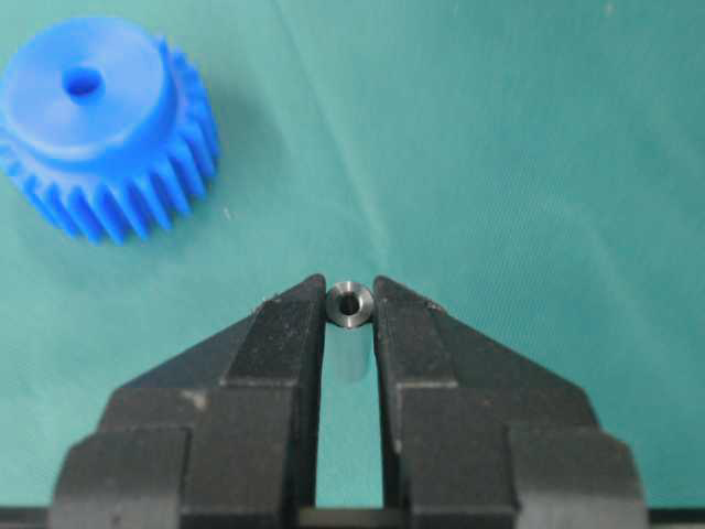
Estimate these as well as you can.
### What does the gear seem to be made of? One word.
Plastic

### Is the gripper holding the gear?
No, it's holding a metal cylinder.

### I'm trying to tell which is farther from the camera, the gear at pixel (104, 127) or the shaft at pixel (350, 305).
The gear.

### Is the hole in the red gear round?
The gear is blue, but its hole is round.

